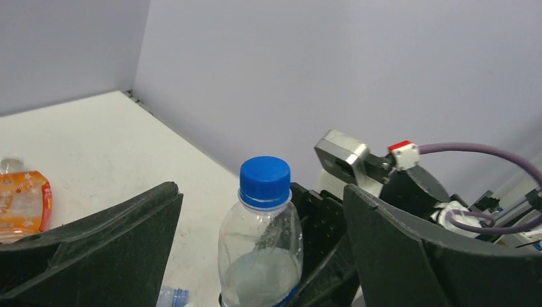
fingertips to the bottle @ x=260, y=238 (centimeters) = 3.5
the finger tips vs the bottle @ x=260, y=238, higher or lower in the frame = higher
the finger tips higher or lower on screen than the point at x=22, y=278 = higher
